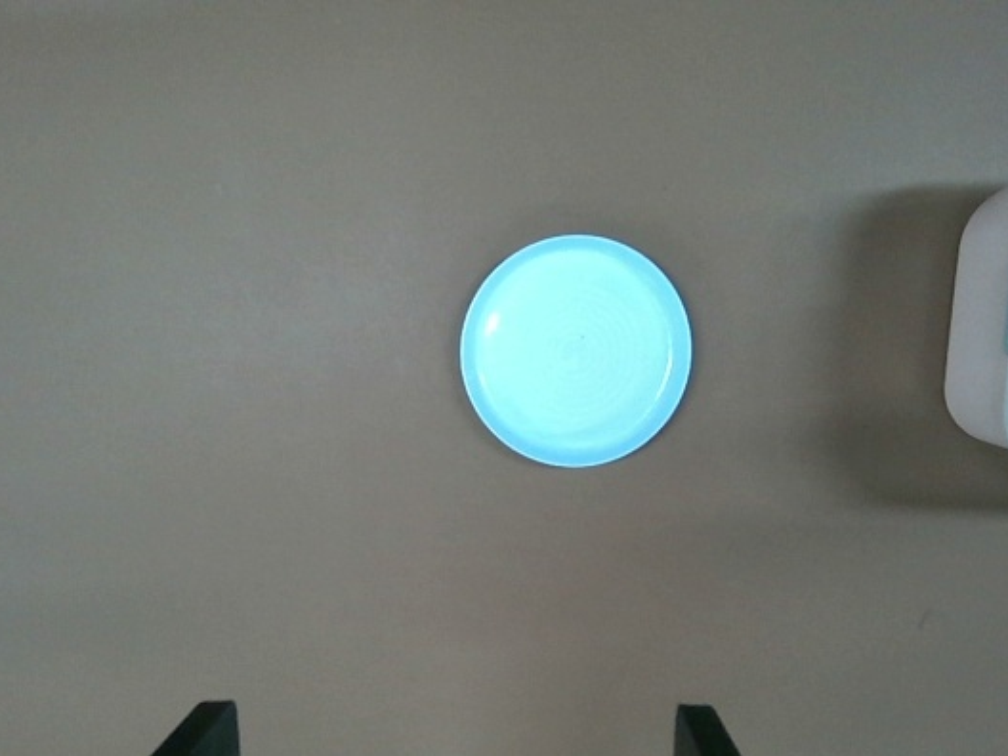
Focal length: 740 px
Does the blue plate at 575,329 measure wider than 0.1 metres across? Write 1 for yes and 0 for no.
1
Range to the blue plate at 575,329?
60.5 centimetres
